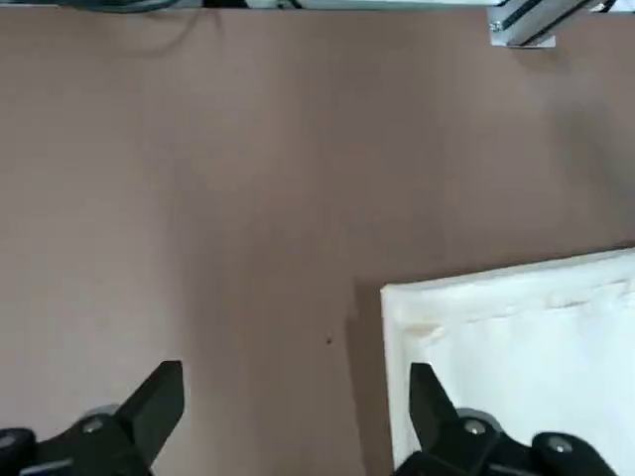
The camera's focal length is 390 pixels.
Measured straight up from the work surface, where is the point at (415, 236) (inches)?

0.0

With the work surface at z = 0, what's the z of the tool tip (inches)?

7.2

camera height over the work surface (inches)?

13.3

